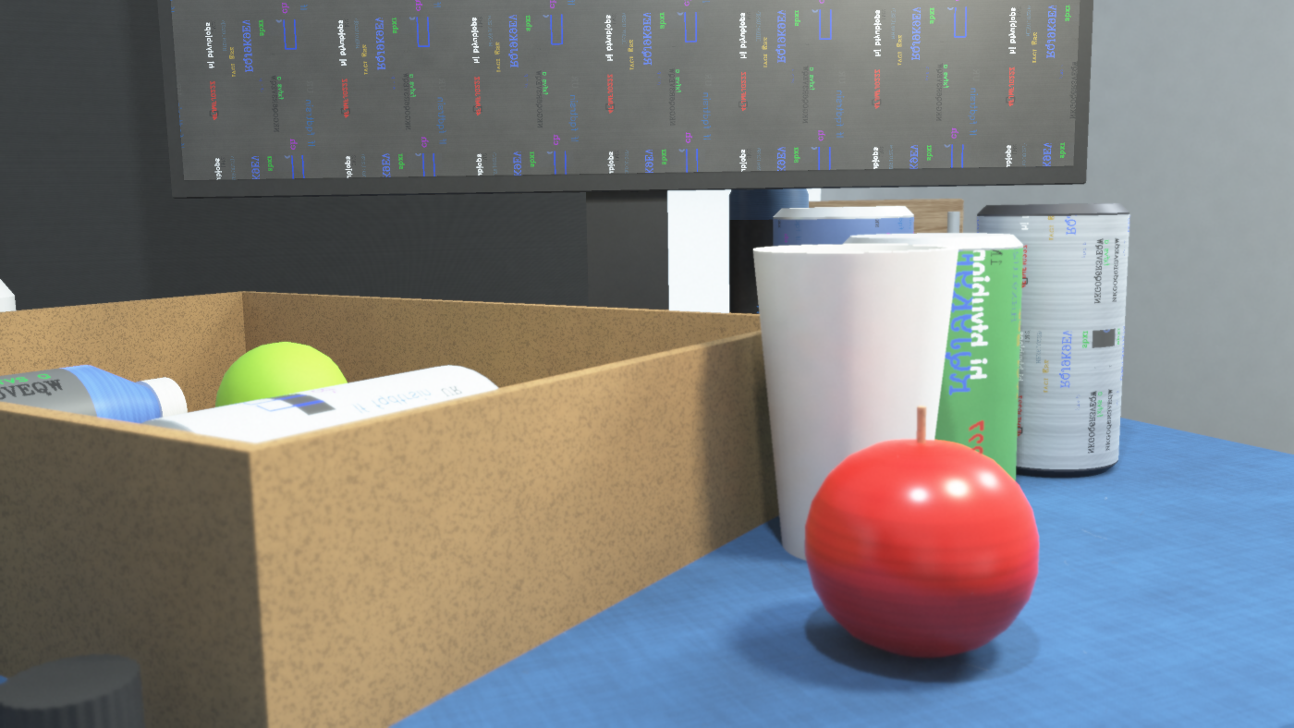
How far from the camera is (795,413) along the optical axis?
37.5cm

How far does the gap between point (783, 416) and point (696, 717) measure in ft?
0.446

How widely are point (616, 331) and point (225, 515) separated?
310 mm

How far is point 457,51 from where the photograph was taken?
717 millimetres

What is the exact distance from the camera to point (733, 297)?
858 millimetres

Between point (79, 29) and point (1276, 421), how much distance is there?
3728 mm

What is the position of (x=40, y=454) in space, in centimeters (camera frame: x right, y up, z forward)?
(-15.1, -2.2, 27.3)

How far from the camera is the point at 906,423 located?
36.8cm

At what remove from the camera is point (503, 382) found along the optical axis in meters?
0.576

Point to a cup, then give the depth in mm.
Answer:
[848, 356], 360 mm

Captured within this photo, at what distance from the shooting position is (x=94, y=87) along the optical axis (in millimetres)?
1012

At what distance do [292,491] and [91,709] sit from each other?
0.183ft

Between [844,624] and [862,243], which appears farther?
[862,243]

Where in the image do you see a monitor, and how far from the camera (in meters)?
(621, 103), 0.720 meters

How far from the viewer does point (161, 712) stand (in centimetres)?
25.8

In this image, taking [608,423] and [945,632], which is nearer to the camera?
[945,632]

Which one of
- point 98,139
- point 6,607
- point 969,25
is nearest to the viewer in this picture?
point 6,607

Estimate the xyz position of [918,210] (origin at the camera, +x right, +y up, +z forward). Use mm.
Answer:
(634, 360, 2568)

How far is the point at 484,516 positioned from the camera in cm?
29.1
